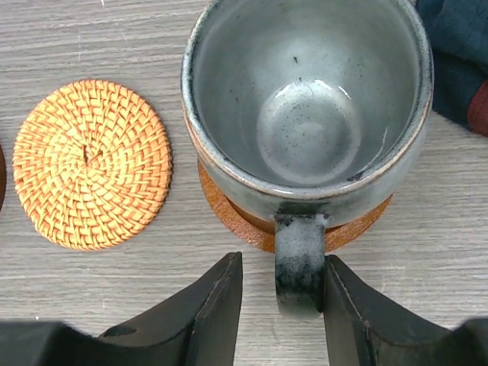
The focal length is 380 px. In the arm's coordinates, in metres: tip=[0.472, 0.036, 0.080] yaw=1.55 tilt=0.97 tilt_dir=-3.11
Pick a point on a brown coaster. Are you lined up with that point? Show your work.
Brown coaster: pixel (245, 226)
Going straight down, the gripper lands at: (280, 261)
Gap right in the picture ≈ -0.023 m
Gap up in the picture ≈ 0.018 m
Picture right, in the arm's axes = (cos(yaw), sin(yaw)) = (cos(1.55), sin(1.55)) = (0.021, 1.000)
Picture up, in the arm's axes = (-sin(yaw), cos(yaw)) = (-1.000, 0.021)
Move = gap right * picture right + gap up * picture up = -0.023 * (0.021, 1.000) + 0.018 * (-1.000, 0.021) = (-0.018, -0.023) m
Target = tip + move = (0.472, 0.036) + (-0.018, -0.023) = (0.454, 0.013) m
Length of the move = sqrt((-0.018)^2 + (-0.023)^2) = 0.029 m
Lined up (within 0.02 m)? 0.029 >= 0.02, so no
